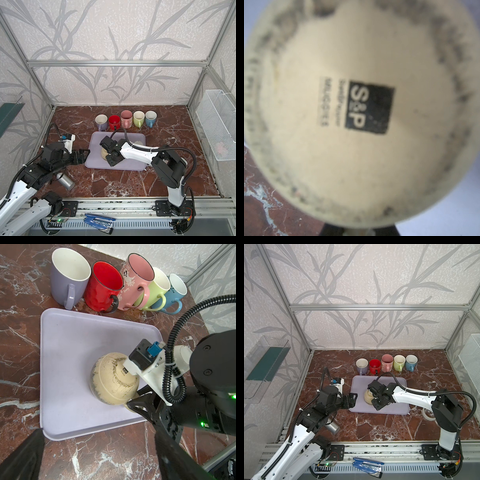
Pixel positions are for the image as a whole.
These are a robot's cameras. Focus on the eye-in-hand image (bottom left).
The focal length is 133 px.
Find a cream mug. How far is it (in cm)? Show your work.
Pixel: (113, 378)
Edges: (100, 357), (126, 402)
Span in pixels = √((126 − 100)² + (402 − 357)²) = 52 px
True span ≈ 9.4 cm
Depth = focal length × true span ÷ span in pixels = 133 × 9.4 ÷ 52 = 24.0 cm
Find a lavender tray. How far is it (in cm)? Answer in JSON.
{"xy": [76, 341], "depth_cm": 32.7}
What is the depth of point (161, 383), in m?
0.191
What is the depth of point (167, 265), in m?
0.660
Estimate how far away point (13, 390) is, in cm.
24.4
